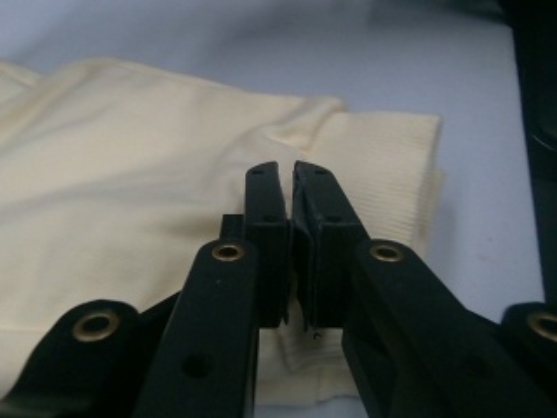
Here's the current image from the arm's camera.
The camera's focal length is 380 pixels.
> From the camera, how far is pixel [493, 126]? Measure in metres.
Close to 0.18 metres.
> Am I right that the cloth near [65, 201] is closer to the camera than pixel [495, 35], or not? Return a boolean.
True
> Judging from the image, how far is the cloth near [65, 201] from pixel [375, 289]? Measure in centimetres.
That's roughly 10 centimetres.
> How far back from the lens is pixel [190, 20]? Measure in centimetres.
Estimated at 24 centimetres.
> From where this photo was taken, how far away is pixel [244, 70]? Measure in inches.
Somewhere near 8 inches.
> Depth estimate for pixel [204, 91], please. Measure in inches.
Maybe 6 inches.
